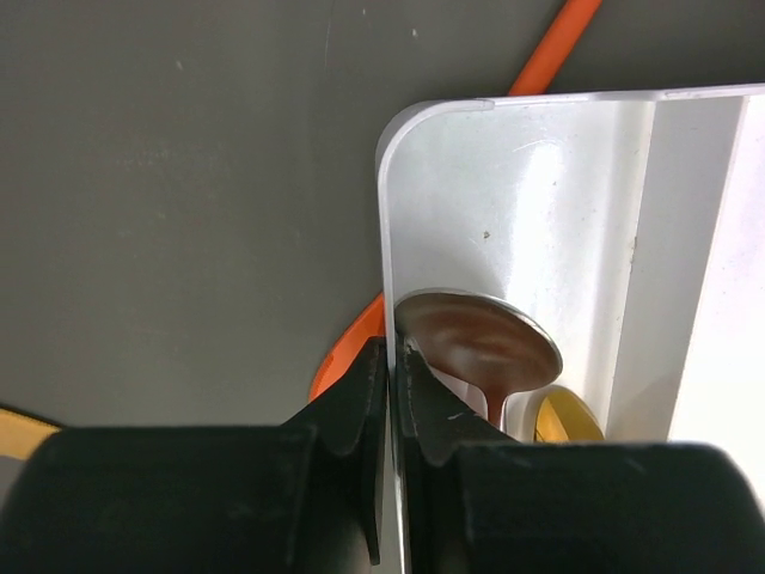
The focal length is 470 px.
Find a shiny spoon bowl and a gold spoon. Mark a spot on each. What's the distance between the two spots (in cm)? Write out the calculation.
Shiny spoon bowl: at (478, 347), depth ≈ 13.8 cm
Gold spoon: at (562, 419), depth ≈ 15.2 cm
Offset across the image ≈ 3.9 cm
Depth offset = 15.2 − 13.8 = 1.4 cm
Straight-line distance = √(offset across the image² + depth offset²) = √(3.9² + 1.4²) = 4.1 cm
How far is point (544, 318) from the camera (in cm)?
15.2
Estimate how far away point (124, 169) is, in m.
0.134
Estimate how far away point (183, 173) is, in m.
0.136
